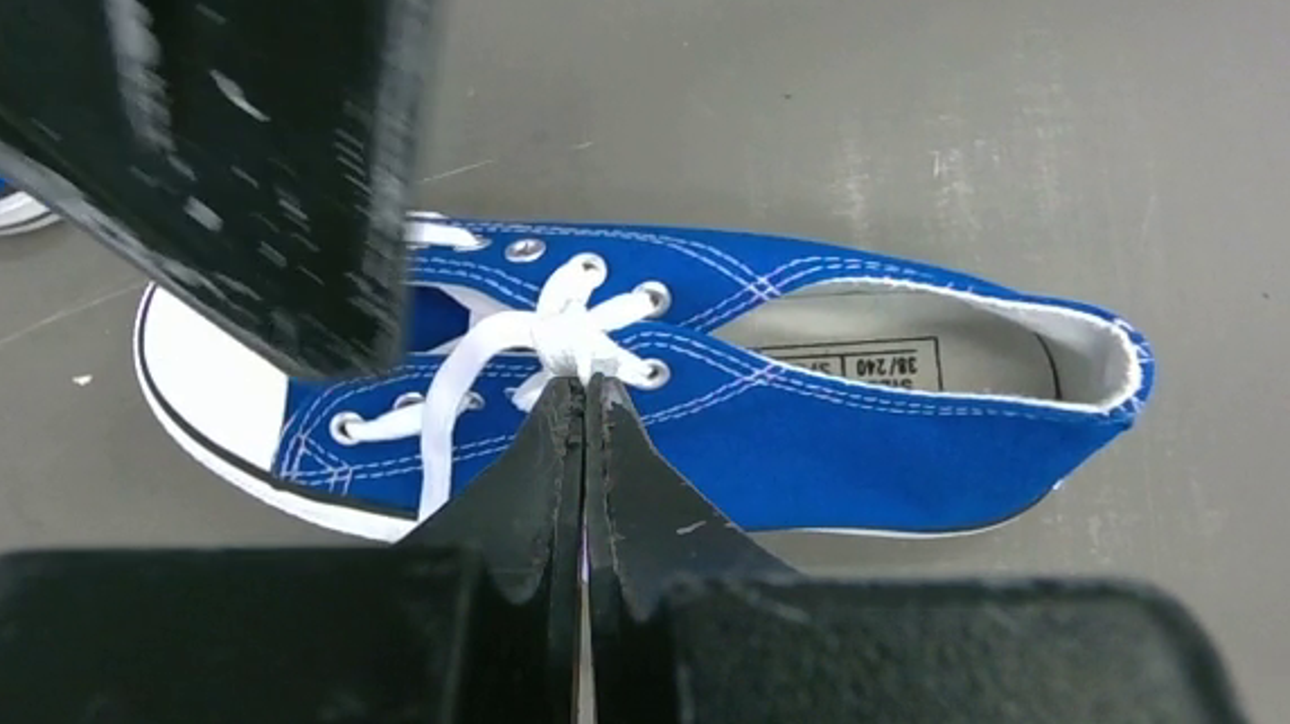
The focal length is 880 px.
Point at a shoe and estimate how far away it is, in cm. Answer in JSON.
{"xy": [831, 389], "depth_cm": 20.2}
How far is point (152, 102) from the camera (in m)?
0.077
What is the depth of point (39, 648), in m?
0.032
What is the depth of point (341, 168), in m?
0.085
